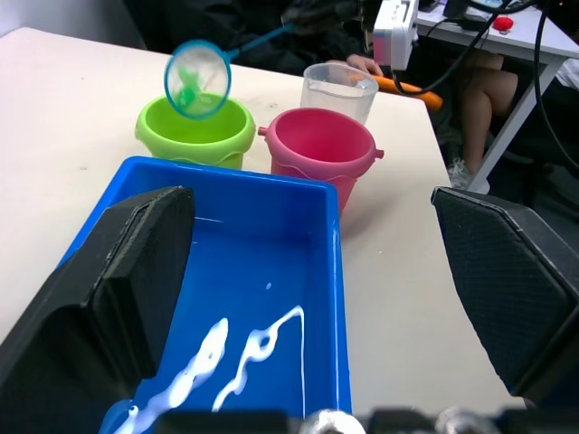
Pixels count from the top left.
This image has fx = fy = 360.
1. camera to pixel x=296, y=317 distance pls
28.2 centimeters, roughly.
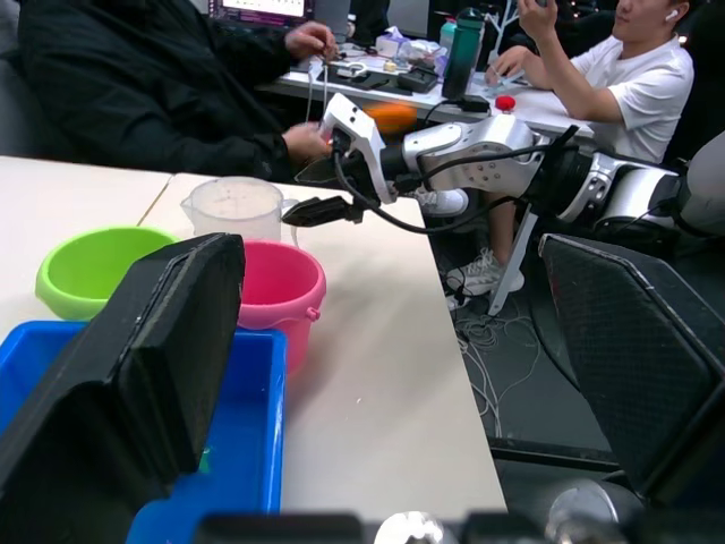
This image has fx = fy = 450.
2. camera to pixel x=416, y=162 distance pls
42.0 centimeters, roughly.
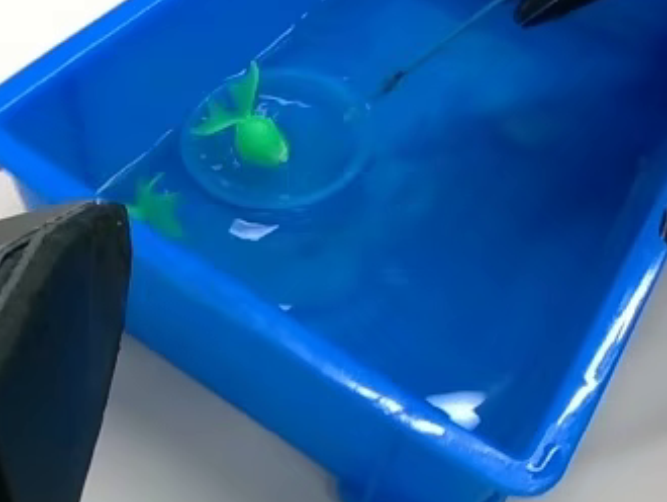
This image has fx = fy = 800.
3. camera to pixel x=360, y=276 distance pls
28.6 centimeters, roughly.
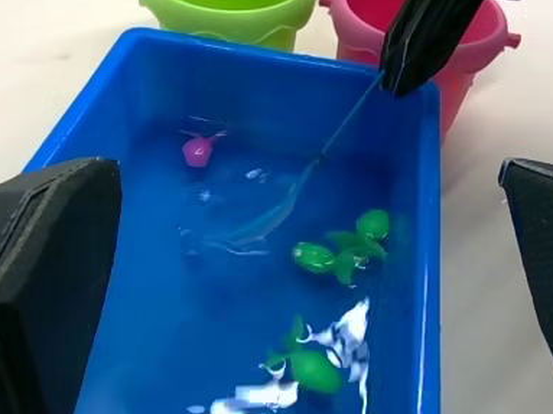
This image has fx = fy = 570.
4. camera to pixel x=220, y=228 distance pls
31.6 centimeters, roughly.
